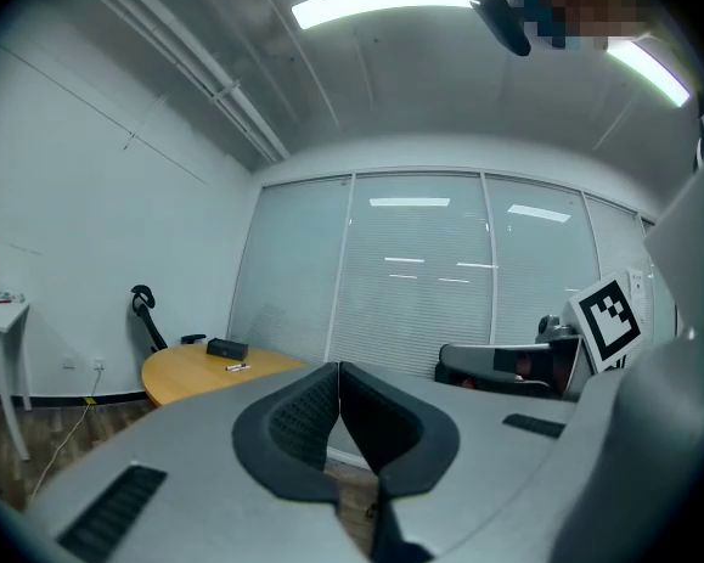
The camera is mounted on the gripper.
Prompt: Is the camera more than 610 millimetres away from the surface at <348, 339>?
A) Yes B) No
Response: A) Yes

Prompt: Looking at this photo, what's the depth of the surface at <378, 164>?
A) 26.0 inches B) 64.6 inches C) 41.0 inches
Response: B) 64.6 inches

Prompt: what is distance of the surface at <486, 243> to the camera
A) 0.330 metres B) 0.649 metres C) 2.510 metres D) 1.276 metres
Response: D) 1.276 metres

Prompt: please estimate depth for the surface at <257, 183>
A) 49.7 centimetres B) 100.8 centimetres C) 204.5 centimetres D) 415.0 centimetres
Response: C) 204.5 centimetres

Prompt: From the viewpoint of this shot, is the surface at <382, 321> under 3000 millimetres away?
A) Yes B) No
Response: A) Yes

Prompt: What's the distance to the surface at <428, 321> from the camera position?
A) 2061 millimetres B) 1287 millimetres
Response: B) 1287 millimetres

